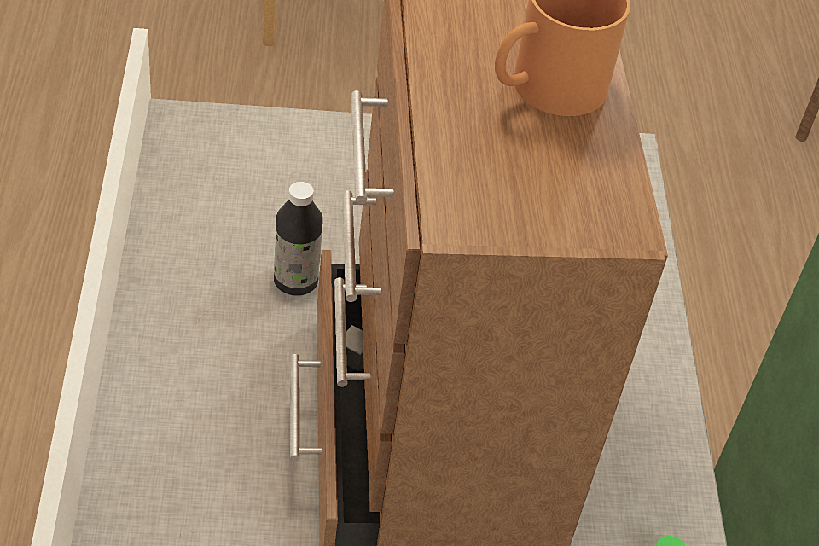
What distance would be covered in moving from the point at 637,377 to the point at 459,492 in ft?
1.553

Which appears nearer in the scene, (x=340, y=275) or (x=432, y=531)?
(x=432, y=531)

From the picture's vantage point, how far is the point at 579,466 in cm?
143.7

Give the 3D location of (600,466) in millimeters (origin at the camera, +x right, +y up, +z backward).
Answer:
(232, -235, -1758)

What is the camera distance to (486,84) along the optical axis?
134.4cm

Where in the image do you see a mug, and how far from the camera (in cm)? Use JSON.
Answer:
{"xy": [565, 54], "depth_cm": 127.4}

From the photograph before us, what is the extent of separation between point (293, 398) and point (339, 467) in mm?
131

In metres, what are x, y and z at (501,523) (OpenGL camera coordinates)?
(0.095, -0.261, -1.508)

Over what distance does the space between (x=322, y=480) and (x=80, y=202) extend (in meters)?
1.725

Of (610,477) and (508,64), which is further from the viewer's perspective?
(610,477)

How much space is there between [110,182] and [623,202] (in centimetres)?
80.9

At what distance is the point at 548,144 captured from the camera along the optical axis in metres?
1.297

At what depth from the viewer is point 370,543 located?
1.557 meters

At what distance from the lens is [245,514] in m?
1.664

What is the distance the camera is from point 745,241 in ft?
10.821

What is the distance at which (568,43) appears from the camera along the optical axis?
1.265 meters

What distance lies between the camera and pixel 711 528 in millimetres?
1714

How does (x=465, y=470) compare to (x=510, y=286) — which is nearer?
(x=510, y=286)
